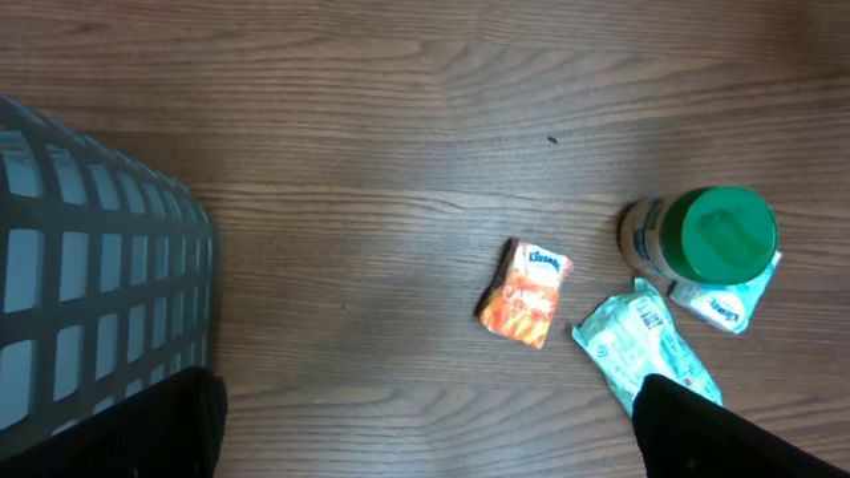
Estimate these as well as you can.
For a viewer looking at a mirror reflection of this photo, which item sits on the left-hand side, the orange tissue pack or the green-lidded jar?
the green-lidded jar

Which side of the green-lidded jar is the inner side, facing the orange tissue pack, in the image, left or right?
left

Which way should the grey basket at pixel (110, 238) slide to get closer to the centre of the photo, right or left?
right

